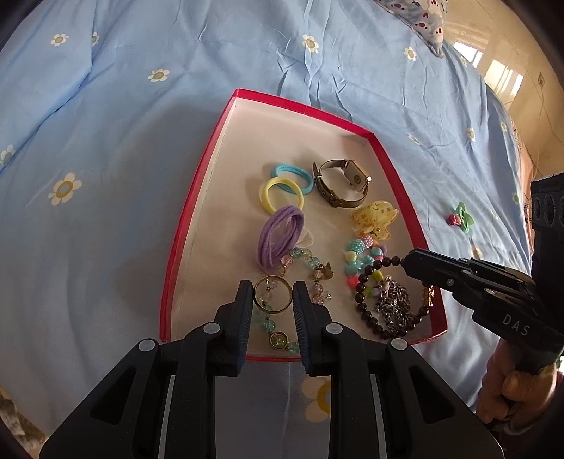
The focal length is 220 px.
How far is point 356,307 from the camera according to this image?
5.87 inches

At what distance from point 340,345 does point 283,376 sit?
0.070 m

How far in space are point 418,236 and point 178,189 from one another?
0.241 meters

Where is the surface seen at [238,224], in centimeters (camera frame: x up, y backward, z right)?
(0.6, -16.1, -2.5)

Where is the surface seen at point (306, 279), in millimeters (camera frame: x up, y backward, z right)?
(-33, -149, 24)

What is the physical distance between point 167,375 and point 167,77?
1.553 feet

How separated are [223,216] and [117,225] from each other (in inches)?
3.80

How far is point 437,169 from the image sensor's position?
1.072 ft

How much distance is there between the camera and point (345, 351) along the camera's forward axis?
6.5 cm

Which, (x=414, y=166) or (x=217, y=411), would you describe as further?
(x=414, y=166)

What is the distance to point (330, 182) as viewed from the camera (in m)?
0.220

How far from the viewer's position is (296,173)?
0.696 feet

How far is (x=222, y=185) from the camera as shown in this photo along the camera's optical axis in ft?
0.584

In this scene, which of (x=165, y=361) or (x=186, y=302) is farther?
(x=186, y=302)

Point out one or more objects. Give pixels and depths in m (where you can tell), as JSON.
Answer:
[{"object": "chain", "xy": [393, 305]}, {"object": "red-rimmed box", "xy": [197, 197], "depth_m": 0.147}, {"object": "dark bead bracelet", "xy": [366, 311]}, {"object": "watch", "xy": [343, 182], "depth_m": 0.228}, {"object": "gold ring", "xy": [272, 294]}]

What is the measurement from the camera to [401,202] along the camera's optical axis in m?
0.217

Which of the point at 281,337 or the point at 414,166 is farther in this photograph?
the point at 414,166

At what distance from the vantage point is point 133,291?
0.128 metres
